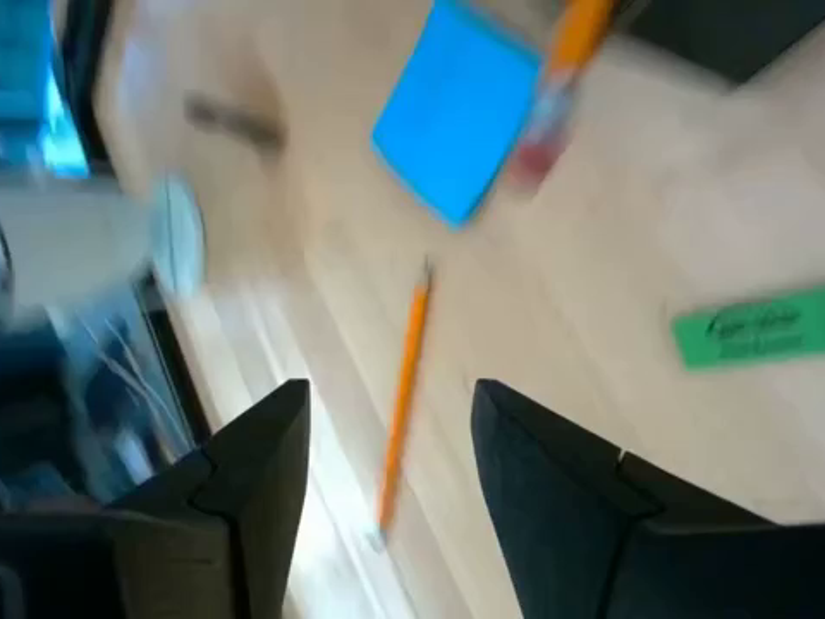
**If I rotate the picture 270 degrees clockwise, is the gripper above or below the green block at (800, 324)?**
Below.

**To close the horizontal gap between the green block at (800, 324) and the gripper by moving only the gripper, should it be shifted left or right?**
Right.

